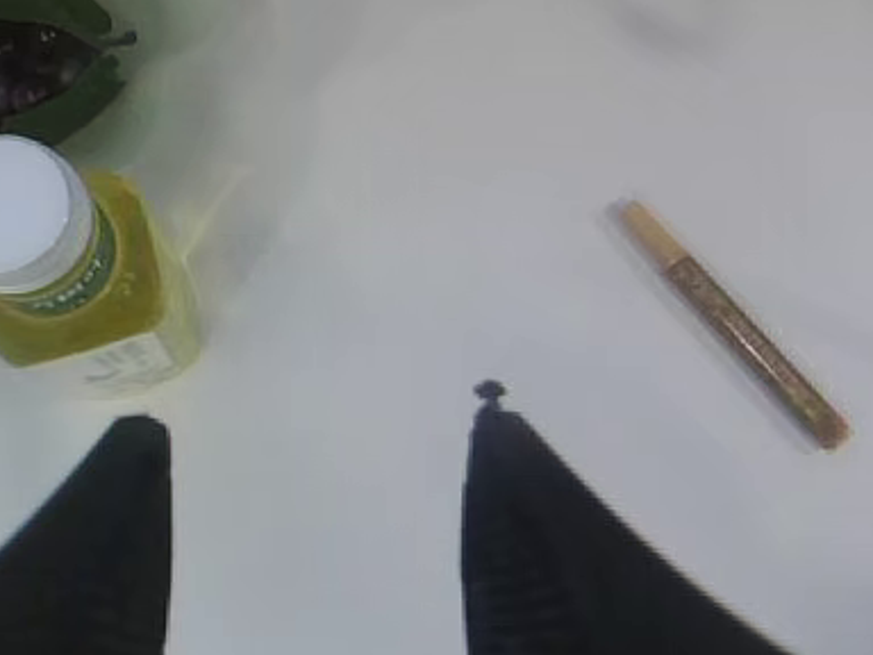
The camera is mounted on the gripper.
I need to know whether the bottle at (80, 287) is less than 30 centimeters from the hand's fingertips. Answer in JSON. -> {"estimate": true}
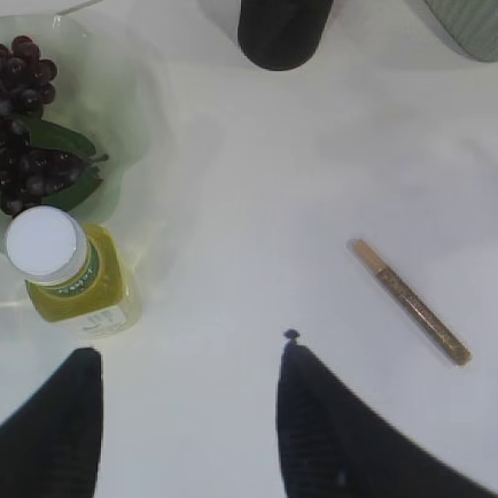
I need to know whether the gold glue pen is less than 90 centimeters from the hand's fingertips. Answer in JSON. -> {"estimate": true}
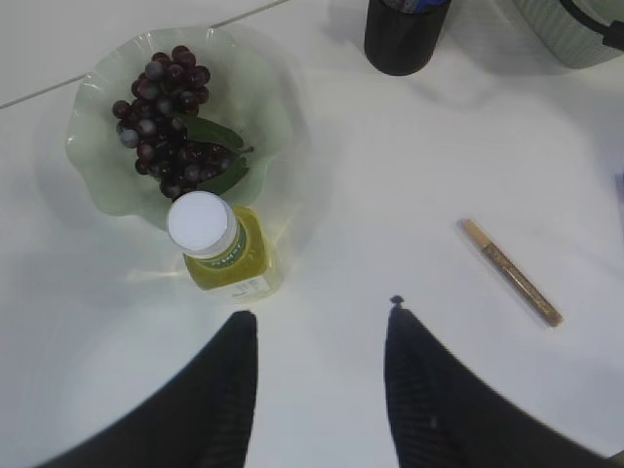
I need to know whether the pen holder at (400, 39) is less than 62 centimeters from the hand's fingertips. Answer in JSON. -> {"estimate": true}
